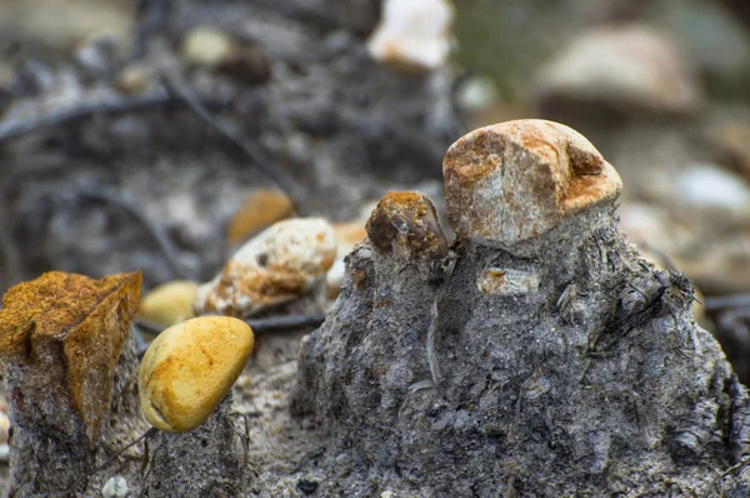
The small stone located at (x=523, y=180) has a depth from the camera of 7.2in.
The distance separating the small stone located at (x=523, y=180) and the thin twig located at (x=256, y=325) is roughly 3.0in.
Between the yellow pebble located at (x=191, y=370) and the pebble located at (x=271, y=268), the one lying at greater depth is the pebble.
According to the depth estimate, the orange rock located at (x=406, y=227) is 7.4in from the camera.
